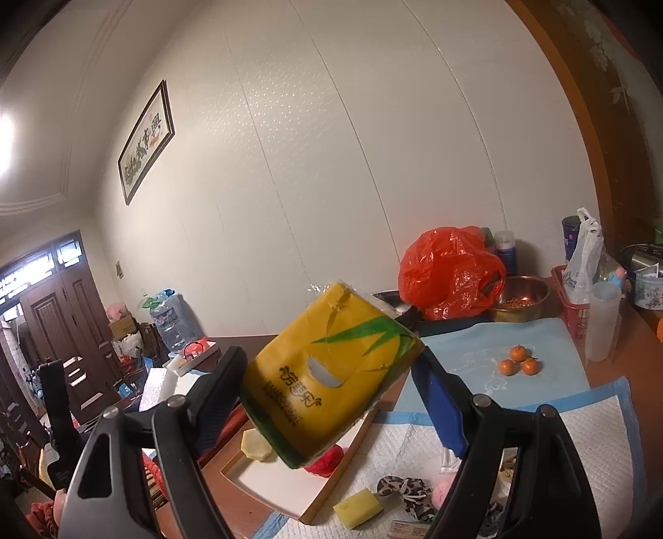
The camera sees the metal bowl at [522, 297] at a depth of 55 centimeters.
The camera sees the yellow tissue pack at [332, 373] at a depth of 9 centimeters.
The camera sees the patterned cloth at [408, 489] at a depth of 24 centimeters.
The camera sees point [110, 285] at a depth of 271 centimeters.
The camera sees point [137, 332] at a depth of 255 centimeters.
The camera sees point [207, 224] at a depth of 126 centimeters.
